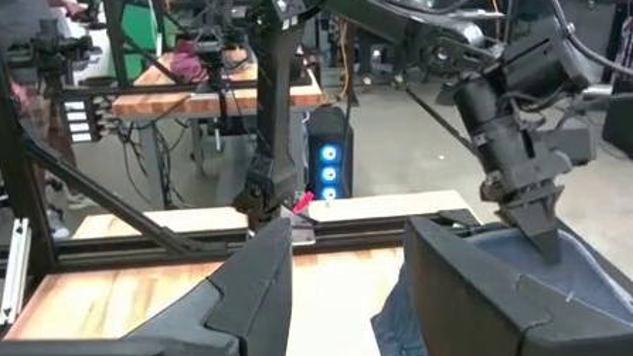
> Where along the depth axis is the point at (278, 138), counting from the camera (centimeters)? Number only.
71.1
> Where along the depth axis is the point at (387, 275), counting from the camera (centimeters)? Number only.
73.1
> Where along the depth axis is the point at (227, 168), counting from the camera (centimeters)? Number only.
300.6
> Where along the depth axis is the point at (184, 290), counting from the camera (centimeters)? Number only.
70.8
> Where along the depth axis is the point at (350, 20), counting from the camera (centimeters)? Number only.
55.2
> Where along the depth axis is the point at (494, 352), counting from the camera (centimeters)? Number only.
6.8
